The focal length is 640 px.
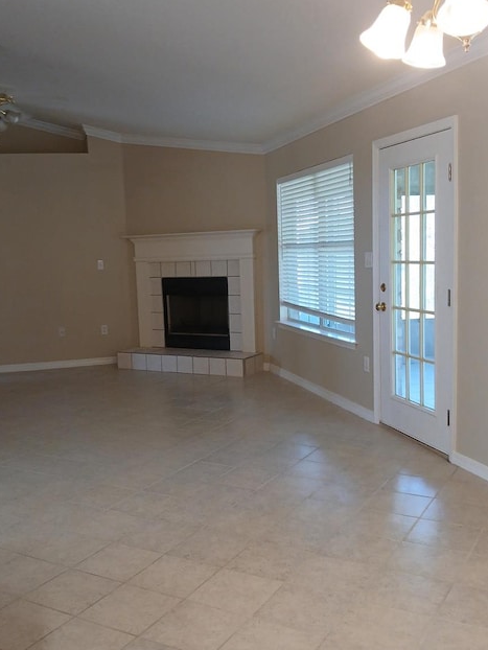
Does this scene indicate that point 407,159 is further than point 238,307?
No

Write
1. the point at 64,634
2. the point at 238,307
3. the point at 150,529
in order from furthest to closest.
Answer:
the point at 238,307 → the point at 150,529 → the point at 64,634

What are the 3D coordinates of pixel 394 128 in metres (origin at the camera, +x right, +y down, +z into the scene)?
(1.00, -1.31, 4.33)

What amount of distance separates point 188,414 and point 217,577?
2622mm

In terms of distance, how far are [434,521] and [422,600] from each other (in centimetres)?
71

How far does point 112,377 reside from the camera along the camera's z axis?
22.4 feet

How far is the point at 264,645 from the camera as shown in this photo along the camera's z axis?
216cm

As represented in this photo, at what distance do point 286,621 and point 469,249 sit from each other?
88.6 inches

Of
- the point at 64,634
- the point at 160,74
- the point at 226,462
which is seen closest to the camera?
the point at 64,634

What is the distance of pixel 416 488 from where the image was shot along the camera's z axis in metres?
3.49

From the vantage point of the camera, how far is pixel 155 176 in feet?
24.2

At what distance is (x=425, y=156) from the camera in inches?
156

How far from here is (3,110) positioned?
5013mm

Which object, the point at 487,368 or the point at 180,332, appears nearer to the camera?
the point at 487,368

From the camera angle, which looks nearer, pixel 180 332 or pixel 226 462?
pixel 226 462

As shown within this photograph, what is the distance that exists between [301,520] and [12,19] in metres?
3.53

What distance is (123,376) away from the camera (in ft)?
22.5

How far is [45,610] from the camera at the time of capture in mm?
2381

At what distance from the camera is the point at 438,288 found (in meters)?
3.86

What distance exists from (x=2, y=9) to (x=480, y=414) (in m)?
3.73

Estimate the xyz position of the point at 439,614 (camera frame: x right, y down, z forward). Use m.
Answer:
(0.70, 1.04, 2.31)

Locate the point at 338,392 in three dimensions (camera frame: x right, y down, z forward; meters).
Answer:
(0.78, 0.56, 5.38)

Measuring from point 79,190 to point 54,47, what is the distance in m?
2.95
